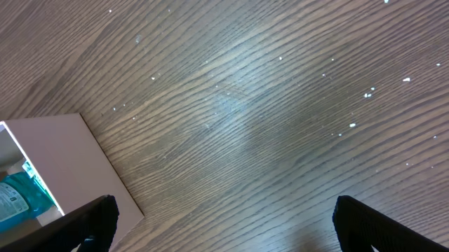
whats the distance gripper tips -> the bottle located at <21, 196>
38.3 centimeters
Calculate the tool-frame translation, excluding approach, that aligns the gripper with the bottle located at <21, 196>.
29.5 centimeters to the left and 16.1 centimeters down
